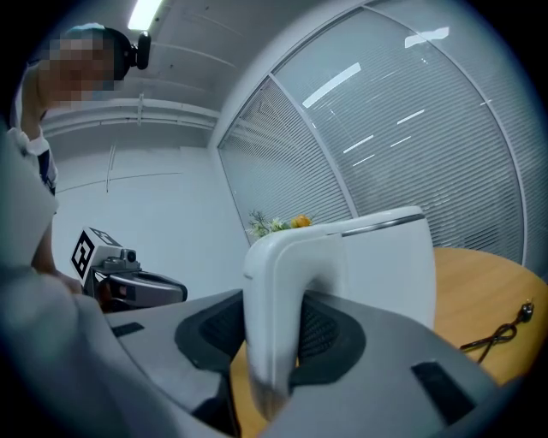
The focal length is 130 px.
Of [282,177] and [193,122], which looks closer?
[282,177]

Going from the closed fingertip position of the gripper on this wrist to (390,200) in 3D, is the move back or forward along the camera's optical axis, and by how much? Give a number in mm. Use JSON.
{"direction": "forward", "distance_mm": 425}

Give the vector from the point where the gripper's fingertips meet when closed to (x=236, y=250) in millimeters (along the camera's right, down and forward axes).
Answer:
(-422, 298, 1306)

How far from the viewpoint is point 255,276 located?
0.233 ft

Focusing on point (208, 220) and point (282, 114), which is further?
point (208, 220)

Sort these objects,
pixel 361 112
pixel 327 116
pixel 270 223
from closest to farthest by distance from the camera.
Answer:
1. pixel 270 223
2. pixel 361 112
3. pixel 327 116

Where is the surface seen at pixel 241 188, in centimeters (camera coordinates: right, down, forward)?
(-35.1, -32.2, 131.0)

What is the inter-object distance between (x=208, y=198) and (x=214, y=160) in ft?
1.83

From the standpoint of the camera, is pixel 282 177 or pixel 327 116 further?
pixel 282 177

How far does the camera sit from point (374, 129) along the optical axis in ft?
1.64

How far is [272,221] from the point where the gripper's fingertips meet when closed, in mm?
213

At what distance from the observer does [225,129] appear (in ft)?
4.16

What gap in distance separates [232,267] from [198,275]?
36.2 centimetres

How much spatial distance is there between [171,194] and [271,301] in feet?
5.25

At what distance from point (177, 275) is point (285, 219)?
111.0 centimetres

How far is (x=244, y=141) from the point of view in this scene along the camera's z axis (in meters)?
1.15

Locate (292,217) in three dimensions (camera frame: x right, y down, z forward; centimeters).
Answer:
(13.3, -1.2, 95.8)

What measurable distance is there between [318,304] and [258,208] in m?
1.15

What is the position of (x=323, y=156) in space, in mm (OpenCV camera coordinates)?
(299, -390, 722)

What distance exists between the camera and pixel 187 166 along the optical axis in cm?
138.5

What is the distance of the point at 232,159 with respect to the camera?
52.24 inches

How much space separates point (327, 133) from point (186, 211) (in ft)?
4.74

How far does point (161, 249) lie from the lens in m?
0.96

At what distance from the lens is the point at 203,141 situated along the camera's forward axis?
164.1cm

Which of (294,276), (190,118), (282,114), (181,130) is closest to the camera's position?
(294,276)

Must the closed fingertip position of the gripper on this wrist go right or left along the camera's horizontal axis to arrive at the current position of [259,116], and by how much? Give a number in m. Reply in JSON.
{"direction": "left", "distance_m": 0.132}

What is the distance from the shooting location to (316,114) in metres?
0.68
